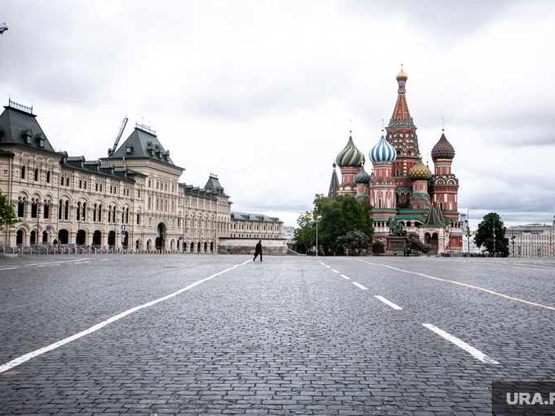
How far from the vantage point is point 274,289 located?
40.1 feet

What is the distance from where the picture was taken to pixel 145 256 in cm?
4277

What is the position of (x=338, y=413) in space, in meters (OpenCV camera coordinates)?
(0.45, 1.51, 3.60)

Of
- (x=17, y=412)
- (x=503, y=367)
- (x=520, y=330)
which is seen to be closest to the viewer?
(x=17, y=412)

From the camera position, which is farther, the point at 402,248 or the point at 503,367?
the point at 402,248

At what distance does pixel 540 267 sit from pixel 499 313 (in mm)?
19953

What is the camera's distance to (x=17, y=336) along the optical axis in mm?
6106

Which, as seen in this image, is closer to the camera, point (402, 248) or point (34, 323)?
point (34, 323)

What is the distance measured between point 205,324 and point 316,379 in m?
2.99

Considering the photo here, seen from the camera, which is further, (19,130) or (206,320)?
(19,130)

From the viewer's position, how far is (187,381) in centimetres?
433

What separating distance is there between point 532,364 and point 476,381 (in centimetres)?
95

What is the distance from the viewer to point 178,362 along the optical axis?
4946 millimetres

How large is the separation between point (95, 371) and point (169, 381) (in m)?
0.81

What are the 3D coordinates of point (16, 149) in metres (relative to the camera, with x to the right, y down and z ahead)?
(-28.13, -6.28, 53.03)

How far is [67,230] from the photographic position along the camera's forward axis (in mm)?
61381

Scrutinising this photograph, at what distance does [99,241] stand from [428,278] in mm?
59943

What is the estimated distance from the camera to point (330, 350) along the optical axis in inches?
215

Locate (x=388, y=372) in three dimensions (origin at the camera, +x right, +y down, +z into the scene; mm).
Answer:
(1048, 1548, 4644)

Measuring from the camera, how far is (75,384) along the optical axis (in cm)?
422

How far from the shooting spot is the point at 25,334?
6.25m

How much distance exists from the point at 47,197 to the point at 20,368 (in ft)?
191

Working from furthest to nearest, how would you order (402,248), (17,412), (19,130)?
(402,248) > (19,130) > (17,412)
